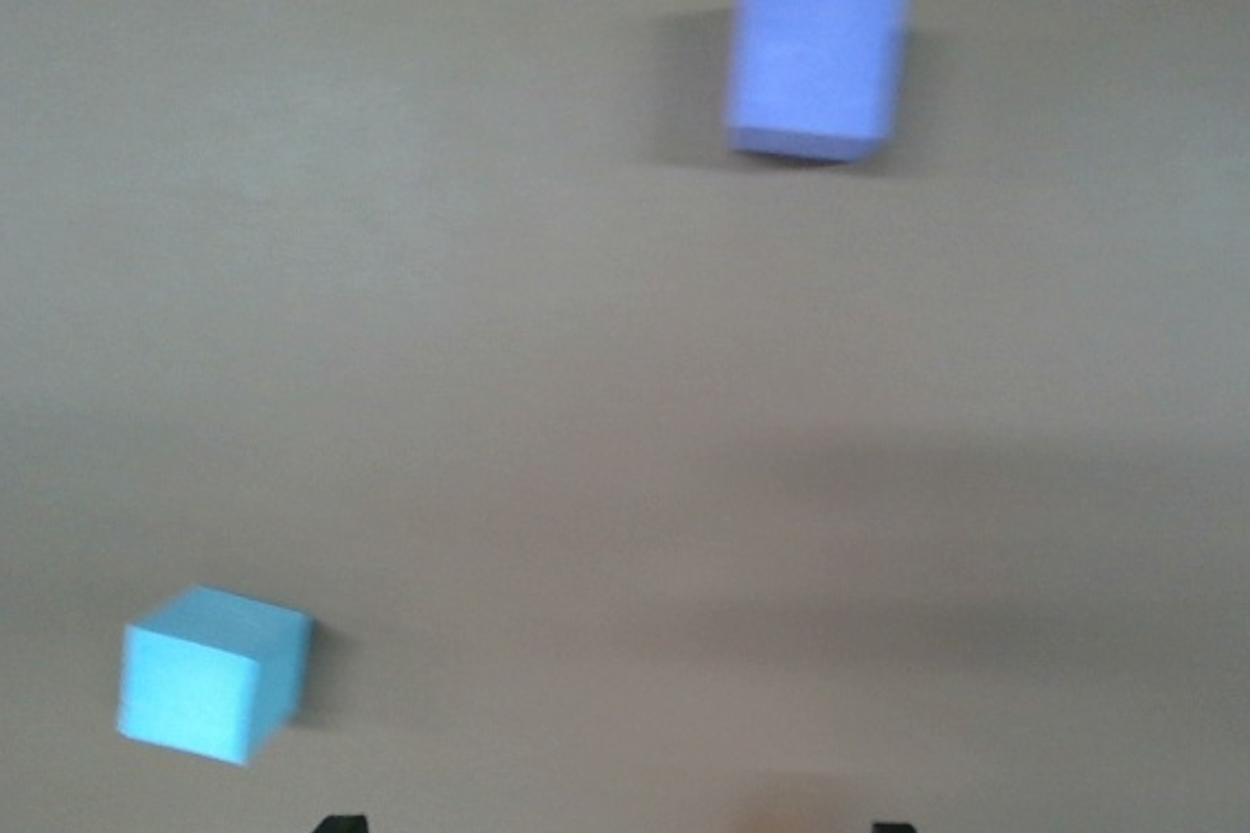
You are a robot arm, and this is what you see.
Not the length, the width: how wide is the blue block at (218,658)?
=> 8.6 cm
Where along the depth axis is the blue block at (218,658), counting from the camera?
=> 40.8 cm
